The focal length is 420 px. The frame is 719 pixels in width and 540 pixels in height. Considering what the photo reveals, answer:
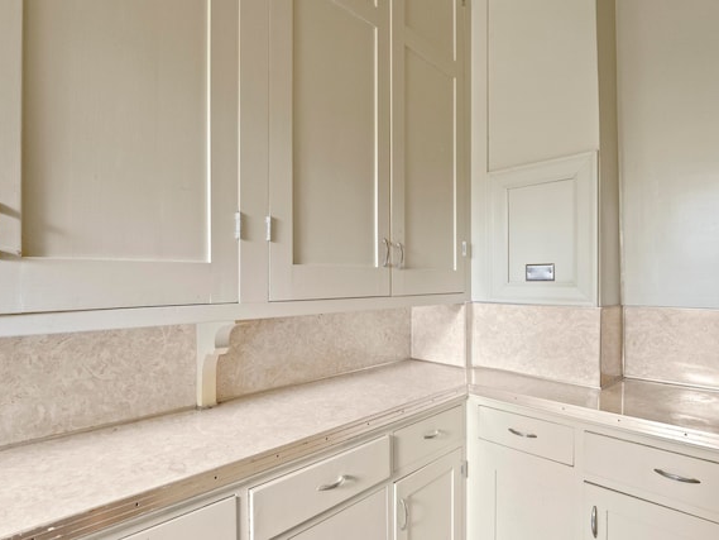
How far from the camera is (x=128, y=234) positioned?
92cm

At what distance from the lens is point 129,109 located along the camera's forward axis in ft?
3.03

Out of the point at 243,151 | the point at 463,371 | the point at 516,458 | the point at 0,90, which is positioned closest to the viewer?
the point at 0,90

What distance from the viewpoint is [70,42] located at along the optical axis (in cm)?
85

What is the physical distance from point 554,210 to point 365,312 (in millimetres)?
904

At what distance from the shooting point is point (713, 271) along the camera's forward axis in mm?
1603

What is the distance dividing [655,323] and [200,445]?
1.77 metres

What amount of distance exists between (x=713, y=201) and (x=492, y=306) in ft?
2.97

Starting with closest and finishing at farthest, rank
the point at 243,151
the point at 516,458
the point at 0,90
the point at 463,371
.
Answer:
the point at 0,90, the point at 243,151, the point at 516,458, the point at 463,371

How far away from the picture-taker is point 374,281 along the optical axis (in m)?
1.47

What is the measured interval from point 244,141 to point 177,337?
62 cm

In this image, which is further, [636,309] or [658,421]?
[636,309]

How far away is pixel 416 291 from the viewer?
165cm

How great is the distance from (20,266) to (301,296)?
0.66m

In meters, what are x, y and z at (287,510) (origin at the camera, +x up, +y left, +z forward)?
(-0.59, 0.18, 1.02)

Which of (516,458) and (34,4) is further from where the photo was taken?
(516,458)

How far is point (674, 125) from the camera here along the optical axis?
66.7 inches

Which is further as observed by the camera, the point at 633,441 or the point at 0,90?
the point at 633,441

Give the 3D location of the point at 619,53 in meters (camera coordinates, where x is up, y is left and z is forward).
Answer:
(0.94, -1.14, 1.84)

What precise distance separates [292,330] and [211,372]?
1.24ft

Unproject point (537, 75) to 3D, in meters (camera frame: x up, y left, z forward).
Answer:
(0.82, -0.75, 1.77)

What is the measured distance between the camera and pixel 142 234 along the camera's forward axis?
94 cm

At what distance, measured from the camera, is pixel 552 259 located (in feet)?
5.68
